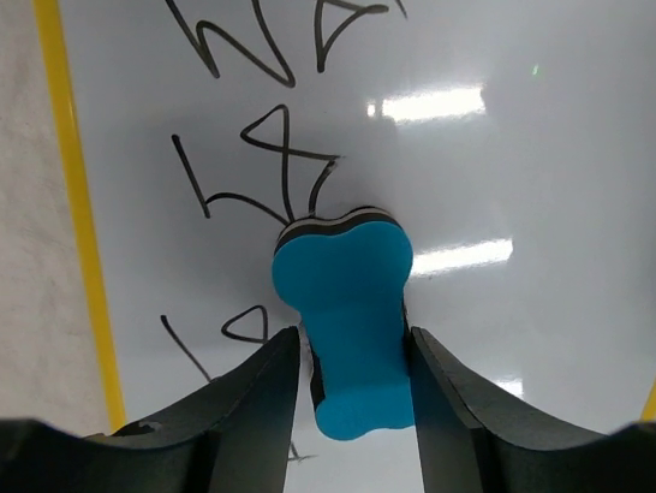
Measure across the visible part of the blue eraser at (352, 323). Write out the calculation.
Actual size ≈ 6.4 cm
Opposite edges: (334, 221), (372, 430)
Size in pixels = sqrt((372 - 334)^2 + (430 - 221)^2) = 212 px
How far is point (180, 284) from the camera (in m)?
0.150
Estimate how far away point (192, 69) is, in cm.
12.5
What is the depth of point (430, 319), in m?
0.163
